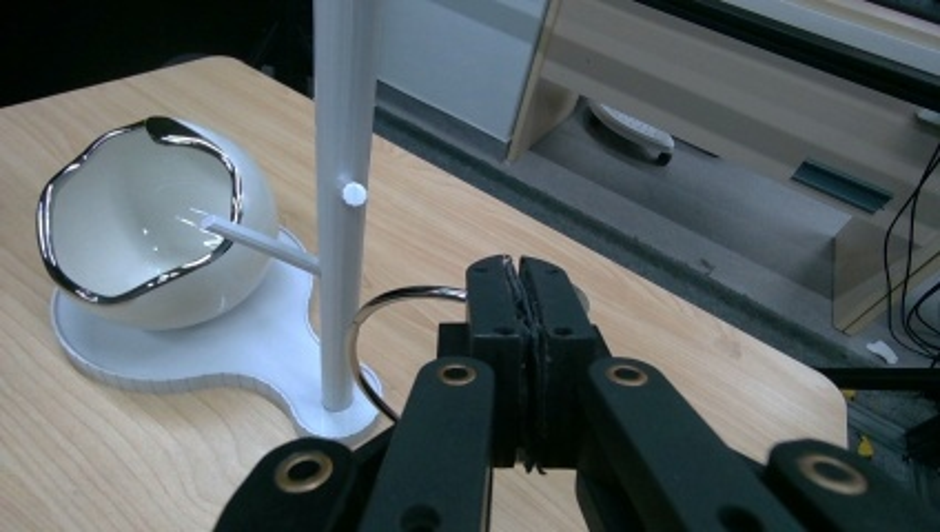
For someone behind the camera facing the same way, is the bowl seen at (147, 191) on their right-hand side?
no
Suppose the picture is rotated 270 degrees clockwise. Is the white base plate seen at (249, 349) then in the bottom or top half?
bottom
